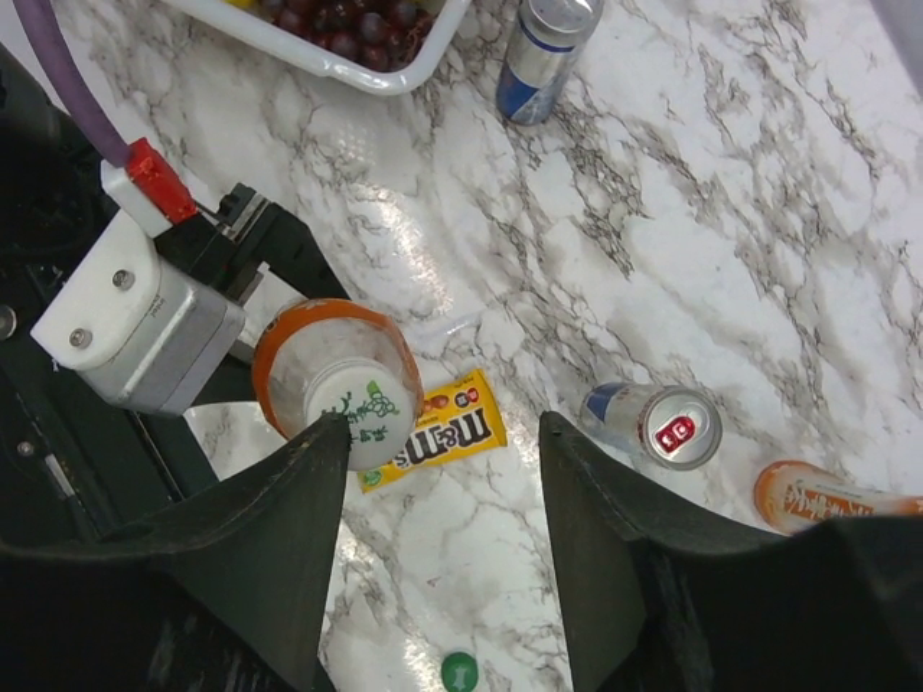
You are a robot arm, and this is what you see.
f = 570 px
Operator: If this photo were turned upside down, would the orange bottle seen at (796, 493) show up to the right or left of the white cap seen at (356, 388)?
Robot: Left.
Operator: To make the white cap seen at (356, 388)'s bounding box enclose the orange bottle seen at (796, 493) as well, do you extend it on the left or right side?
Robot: Right.
